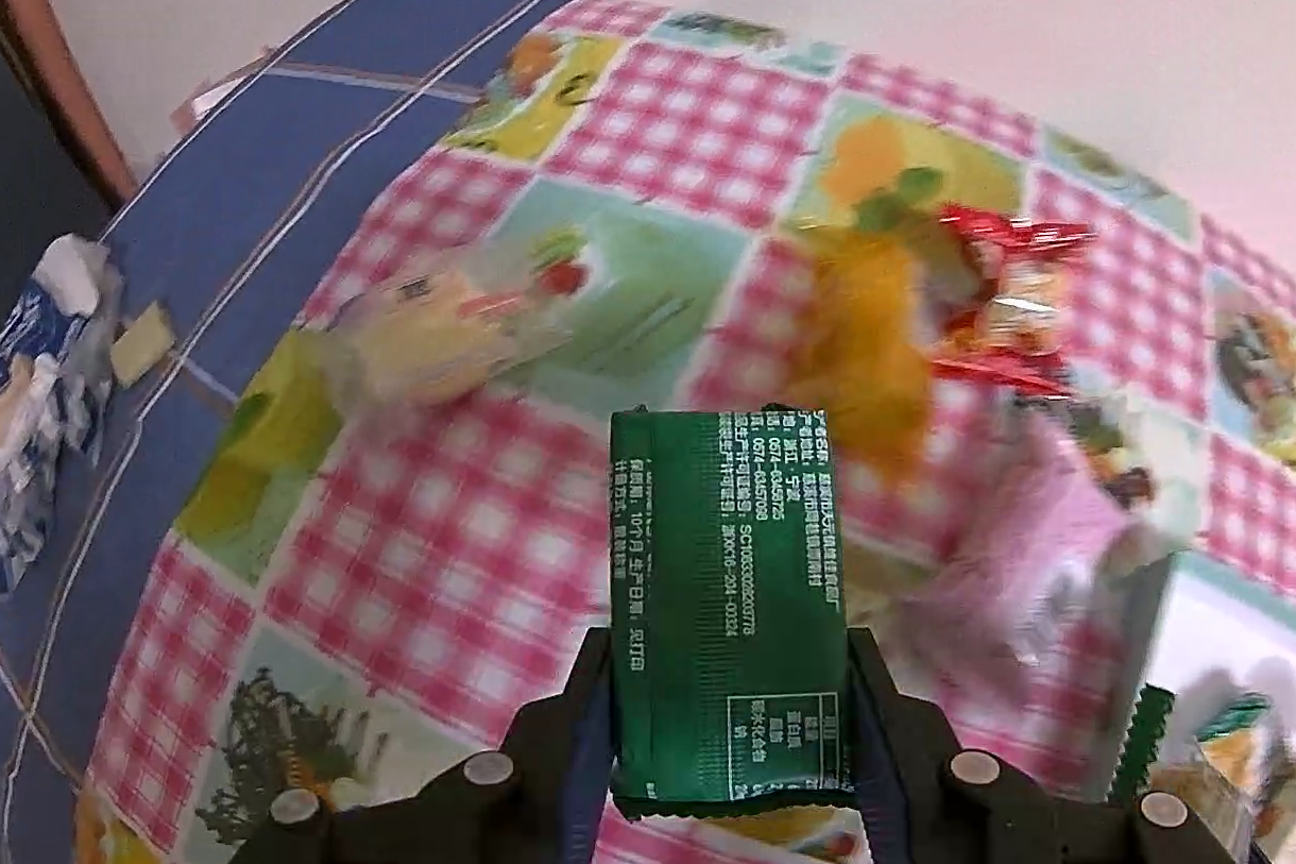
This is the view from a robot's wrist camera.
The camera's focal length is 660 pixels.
distance between the checked tablecloth located at (x=427, y=515) and the green packet located at (x=726, y=600):
16.6 cm
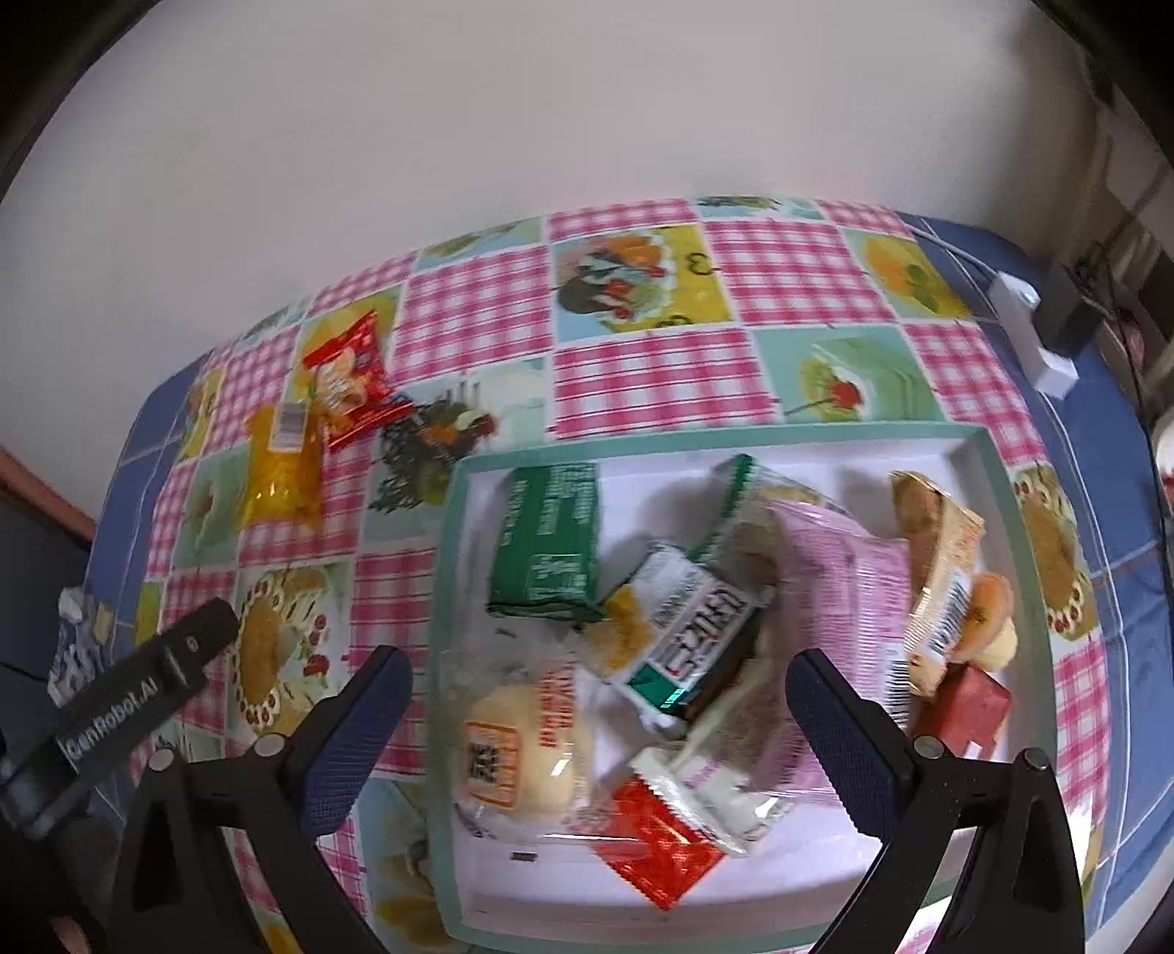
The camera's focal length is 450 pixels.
distance between the pink pack located at (x=858, y=579) and the red sachet located at (x=656, y=851):
13.3 cm
